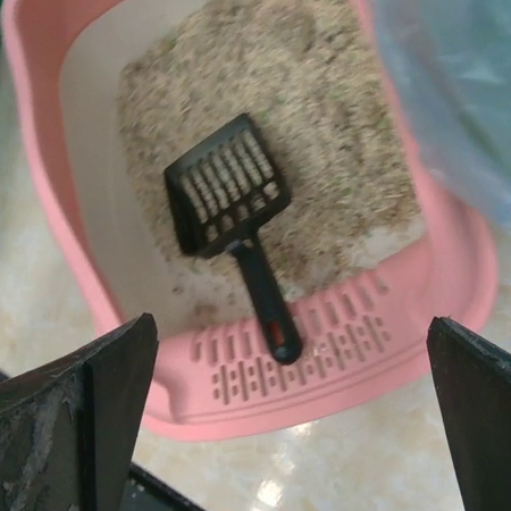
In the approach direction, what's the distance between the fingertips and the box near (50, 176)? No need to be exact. In the gripper's forward direction, the gap from the tips to the box measures 0.17 metres.
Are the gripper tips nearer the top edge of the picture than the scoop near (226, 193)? No.
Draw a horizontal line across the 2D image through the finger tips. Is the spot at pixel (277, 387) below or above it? In the 2D image, the spot at pixel (277, 387) is below the finger tips.
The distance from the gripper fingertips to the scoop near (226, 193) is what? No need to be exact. Measured at the fingertips, my distance to the scoop is 0.30 metres.
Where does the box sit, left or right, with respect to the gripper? Relative to the gripper, the box is on the left.
